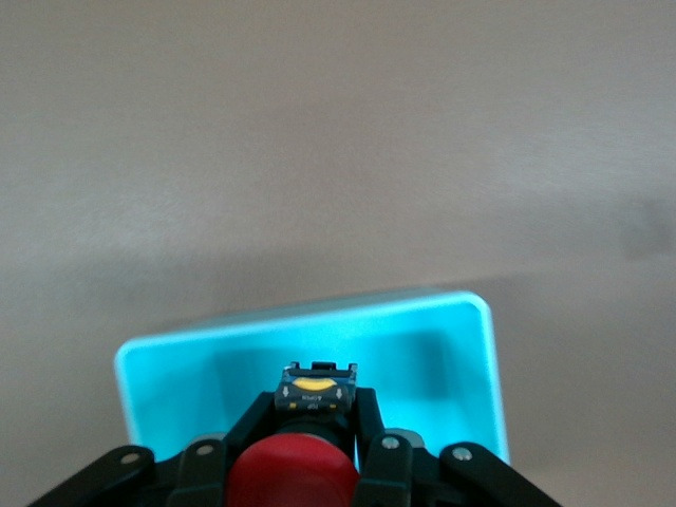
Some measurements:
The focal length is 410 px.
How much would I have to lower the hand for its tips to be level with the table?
About 63 millimeters
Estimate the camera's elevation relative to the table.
About 221 millimeters
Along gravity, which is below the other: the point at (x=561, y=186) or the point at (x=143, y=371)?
The point at (x=561, y=186)
